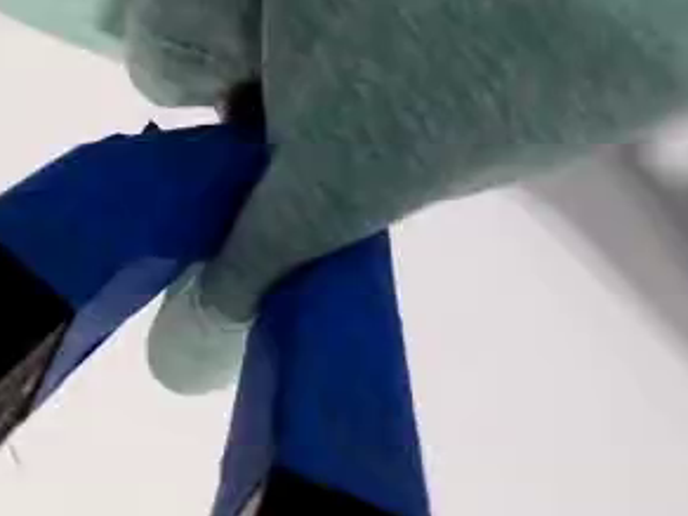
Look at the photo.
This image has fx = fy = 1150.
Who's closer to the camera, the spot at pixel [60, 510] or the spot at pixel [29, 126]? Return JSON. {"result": "spot at pixel [29, 126]"}
